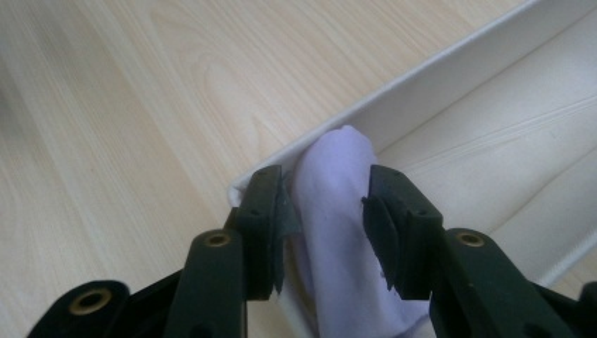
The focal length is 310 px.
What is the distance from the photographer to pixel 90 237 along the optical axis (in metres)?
0.218

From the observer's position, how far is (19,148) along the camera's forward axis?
0.245m

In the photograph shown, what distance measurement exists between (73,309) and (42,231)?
8.82 inches

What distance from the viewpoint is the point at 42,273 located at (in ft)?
0.690

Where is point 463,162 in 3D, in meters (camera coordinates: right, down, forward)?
(0.126, -0.005, 0.231)

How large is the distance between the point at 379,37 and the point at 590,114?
0.594 feet

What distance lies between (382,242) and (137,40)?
0.297m

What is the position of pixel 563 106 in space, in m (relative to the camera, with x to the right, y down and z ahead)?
(0.216, -0.051, 0.247)

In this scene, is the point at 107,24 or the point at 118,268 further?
the point at 107,24

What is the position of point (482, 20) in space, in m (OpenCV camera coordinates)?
(0.172, -0.138, 0.283)

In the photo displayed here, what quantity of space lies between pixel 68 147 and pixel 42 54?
10.6cm

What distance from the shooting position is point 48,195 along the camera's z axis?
231 mm

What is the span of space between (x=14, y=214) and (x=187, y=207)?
12.9cm

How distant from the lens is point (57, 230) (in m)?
0.221

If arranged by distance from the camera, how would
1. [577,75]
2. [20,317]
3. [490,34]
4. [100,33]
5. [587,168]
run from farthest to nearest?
1. [100,33]
2. [577,75]
3. [587,168]
4. [20,317]
5. [490,34]

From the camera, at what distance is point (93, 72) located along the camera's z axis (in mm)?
270

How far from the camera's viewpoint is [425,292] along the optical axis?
75 mm

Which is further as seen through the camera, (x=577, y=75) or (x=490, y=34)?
(x=577, y=75)

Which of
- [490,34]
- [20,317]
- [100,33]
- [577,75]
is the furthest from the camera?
[100,33]

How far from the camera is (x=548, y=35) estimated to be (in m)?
0.258

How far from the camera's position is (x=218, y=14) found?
29.1cm

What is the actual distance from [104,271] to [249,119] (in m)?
0.151

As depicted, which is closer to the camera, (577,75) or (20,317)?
(20,317)
